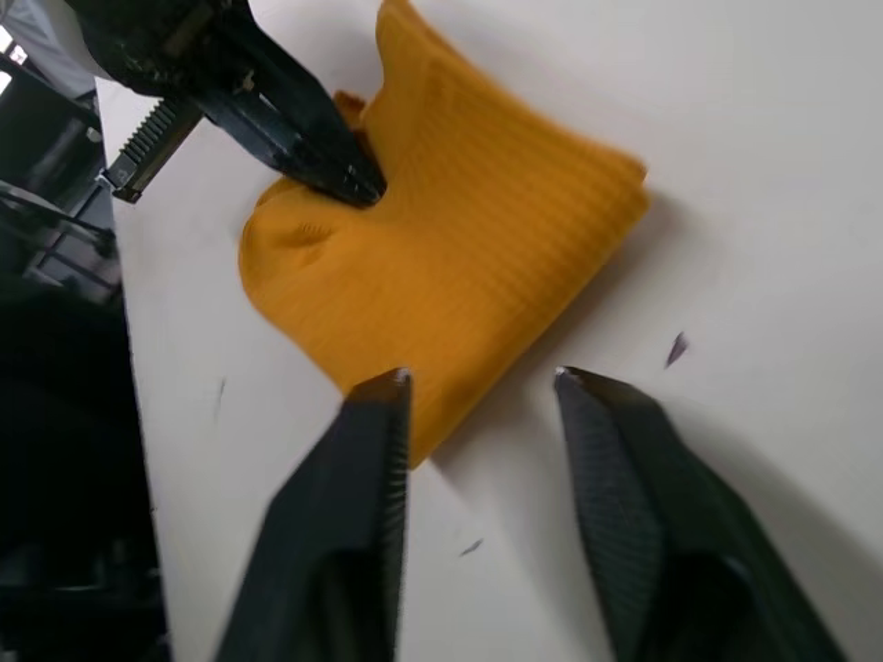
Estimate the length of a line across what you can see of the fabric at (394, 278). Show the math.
Real size ≈ 8.4 cm
Edge pixels: (329, 374), (517, 102)
Size in the image = √((517 - 329)² + (374 - 102)²) = 331 px
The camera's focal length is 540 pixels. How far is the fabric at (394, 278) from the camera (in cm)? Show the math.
Distance from the camera = focal length · real size / size in the image = 540 · 8.4 / 331 = 13.7 cm
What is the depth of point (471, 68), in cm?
14.3
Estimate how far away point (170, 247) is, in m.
0.266
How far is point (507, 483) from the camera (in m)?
0.124
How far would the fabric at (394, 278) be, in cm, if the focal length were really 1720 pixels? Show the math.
Distance from the camera = focal length · real size / size in the image = 1720 · 8.4 / 331 = 43.6 cm
